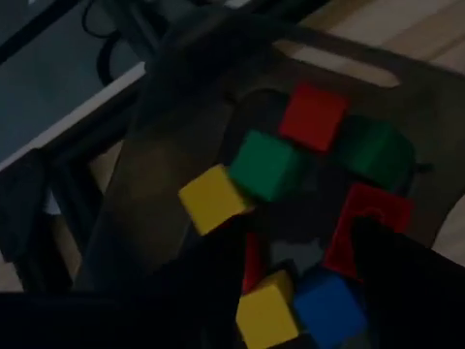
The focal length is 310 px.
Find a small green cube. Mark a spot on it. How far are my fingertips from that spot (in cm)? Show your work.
Where the fingertips would meet: at (301, 232), depth ≈ 11.0 cm
Small green cube: at (266, 166), depth ≈ 16.5 cm
Ahead = object depth − fingertip depth = 16.5 − 11.0 = 5.5 cm
Right of the fingertips ≈ -1.3 cm
Down from the fingertips ≈ -2.5 cm
Distance = √(ahead² + right² + down²) = √(5.5² + (-1.3)² + (-2.5)²) = 6.2 cm
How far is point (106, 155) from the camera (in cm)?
22.3
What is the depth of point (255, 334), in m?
0.165
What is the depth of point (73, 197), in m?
0.216
